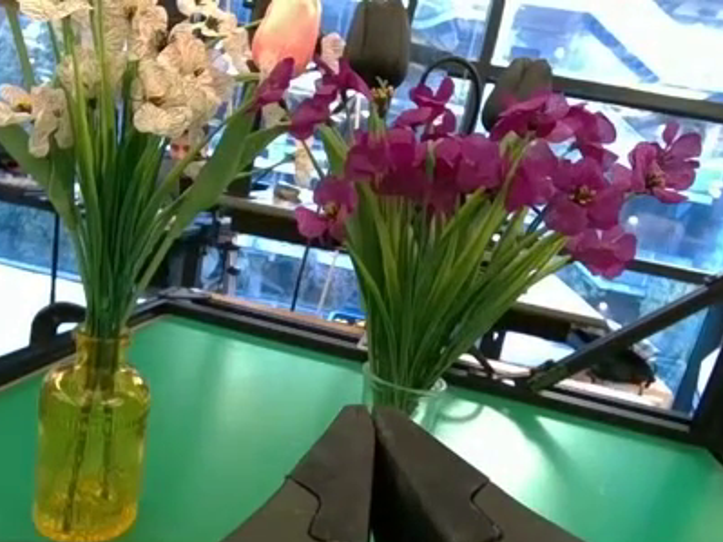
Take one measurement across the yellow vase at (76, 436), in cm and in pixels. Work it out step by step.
Actual span ≈ 6.0 cm
Edge pixels: (39, 434), (143, 442)
Span in the image = √((143 − 39)² + (442 − 434)²) = 104 px
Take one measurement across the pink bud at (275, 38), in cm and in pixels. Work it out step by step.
Actual span ≈ 3.5 cm
Edge pixels: (252, 38), (318, 38)
Span in the image = 318 − 252 = 66 px
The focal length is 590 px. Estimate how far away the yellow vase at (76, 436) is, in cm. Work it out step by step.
Depth = focal length × actual span / span in the image = 590 × 6.0 / 104 = 34.0 cm
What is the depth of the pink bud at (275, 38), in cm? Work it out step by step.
Depth = focal length × actual span / span in the image = 590 × 3.5 / 66 = 31.3 cm
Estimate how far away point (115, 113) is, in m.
0.28
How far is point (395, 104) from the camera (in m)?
0.29
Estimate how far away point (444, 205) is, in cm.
26.6
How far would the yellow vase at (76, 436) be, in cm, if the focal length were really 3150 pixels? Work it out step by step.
Depth = focal length × actual span / span in the image = 3150 × 6.0 / 104 = 181.7 cm
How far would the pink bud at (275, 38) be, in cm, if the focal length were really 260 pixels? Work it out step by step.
Depth = focal length × actual span / span in the image = 260 × 3.5 / 66 = 13.8 cm
